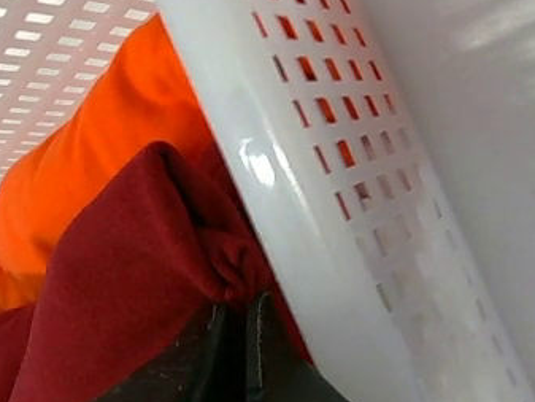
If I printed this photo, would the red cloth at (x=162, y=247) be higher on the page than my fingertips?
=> Yes.
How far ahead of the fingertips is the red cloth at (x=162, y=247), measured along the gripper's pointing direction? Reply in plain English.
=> Still 0.6cm.
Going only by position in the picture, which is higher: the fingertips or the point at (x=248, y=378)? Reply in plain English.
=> In the picture, the fingertips appear higher than the point at (x=248, y=378).
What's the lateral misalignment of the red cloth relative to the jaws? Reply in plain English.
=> Estimate: 1.7cm to the left.
